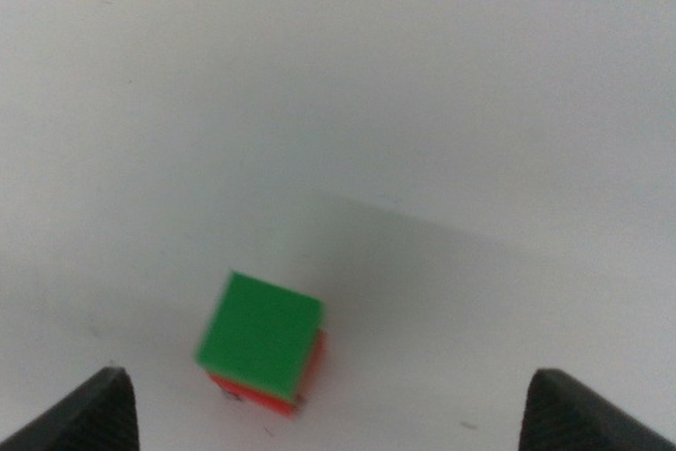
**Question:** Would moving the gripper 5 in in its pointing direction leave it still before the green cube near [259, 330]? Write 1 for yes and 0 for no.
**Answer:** 1

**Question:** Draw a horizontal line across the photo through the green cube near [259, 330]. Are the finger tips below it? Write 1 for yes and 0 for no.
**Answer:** 1

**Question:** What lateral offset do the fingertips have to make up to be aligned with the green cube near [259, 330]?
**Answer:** left 0.9 in

